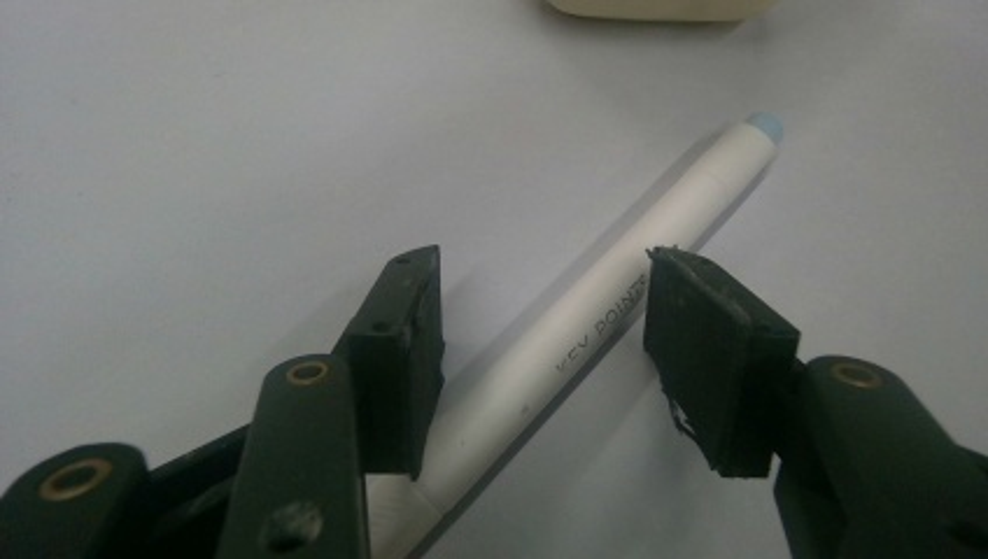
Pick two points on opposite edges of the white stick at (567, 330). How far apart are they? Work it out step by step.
Real size: about 1.3 cm
Endpoints: (546, 310), (593, 356)
Size in the image = sqrt((593 - 546)^2 + (356 - 310)^2) = 66 px
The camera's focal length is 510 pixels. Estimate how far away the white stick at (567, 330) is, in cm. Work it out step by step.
Depth = focal length * real size / size in the image = 510 * 1.3 / 66 = 10.0 cm
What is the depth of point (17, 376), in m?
0.11
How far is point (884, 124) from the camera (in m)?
0.14
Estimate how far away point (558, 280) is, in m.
0.12
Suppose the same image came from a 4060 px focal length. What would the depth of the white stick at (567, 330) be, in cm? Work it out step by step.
Depth = focal length * real size / size in the image = 4060 * 1.3 / 66 = 80.0 cm
